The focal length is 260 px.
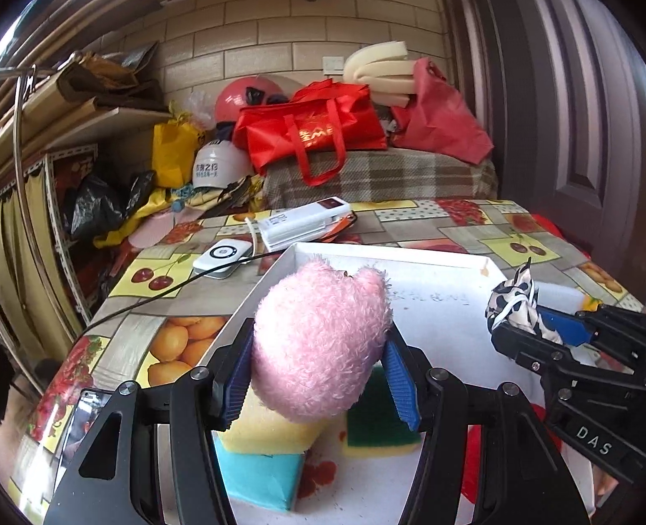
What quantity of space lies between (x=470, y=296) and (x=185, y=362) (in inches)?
11.92

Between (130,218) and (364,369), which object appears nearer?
(364,369)

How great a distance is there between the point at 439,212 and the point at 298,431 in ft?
1.669

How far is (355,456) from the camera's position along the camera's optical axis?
0.390ft

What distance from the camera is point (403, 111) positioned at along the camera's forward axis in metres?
0.707

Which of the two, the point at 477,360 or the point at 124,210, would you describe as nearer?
the point at 477,360

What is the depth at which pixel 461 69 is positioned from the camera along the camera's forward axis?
0.662 meters

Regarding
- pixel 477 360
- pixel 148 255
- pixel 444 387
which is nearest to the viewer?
pixel 444 387

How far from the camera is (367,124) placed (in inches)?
24.30

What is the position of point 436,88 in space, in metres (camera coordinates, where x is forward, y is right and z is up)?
(0.563, 0.330, 0.500)

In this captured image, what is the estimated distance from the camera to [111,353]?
0.594 ft

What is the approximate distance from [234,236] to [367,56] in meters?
0.657

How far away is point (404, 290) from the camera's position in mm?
278

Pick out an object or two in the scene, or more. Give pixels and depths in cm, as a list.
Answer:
- white box [305,226]: 38.4 cm
- cloth [515,299]: 12.3 cm
- pink plush toy [321,341]: 9.0 cm
- white tray [425,258]: 27.6 cm

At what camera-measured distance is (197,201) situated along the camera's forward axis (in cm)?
69.4

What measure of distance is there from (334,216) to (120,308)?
1.112 feet

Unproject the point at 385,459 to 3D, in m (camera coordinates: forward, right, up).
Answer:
(0.117, 0.038, -0.118)

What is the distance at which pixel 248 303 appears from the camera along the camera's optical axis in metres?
0.208
